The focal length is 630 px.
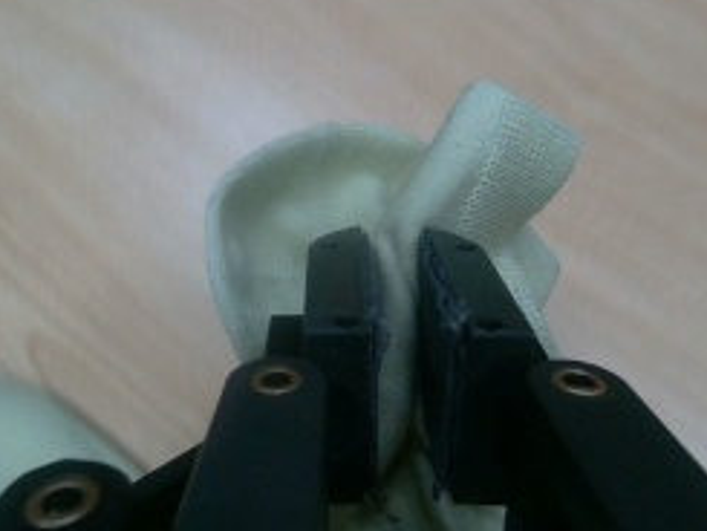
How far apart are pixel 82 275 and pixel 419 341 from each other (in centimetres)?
11.9

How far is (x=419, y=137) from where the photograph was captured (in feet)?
0.70

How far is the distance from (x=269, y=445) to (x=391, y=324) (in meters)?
0.04

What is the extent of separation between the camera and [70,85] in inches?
8.17

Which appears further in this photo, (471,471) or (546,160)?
(546,160)

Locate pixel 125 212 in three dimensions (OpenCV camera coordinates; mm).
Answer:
(-69, -16, 188)

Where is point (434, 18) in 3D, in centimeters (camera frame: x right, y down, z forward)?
(3.1, -9.6, 24.2)

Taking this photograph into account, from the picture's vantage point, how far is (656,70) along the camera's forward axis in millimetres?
242

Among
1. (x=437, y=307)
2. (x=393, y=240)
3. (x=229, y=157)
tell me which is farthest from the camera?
(x=229, y=157)

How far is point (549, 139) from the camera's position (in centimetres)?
11.5

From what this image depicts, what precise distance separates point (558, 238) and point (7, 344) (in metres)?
0.17

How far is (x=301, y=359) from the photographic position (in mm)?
79

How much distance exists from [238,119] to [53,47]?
7.2 centimetres

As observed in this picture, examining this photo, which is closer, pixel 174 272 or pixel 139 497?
pixel 139 497

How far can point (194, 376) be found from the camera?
16.7 cm

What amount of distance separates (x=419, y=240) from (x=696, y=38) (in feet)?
0.70

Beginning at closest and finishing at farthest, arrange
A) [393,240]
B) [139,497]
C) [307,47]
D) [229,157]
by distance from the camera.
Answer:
[139,497] < [393,240] < [229,157] < [307,47]

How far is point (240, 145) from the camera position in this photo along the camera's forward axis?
0.20 m

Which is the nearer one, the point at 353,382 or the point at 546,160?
the point at 353,382

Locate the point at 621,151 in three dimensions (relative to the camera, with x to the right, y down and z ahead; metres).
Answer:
(0.093, -0.040, 0.221)

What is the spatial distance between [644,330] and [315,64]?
140 mm

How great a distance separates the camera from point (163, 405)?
6.39 inches

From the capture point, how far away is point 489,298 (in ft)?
0.28
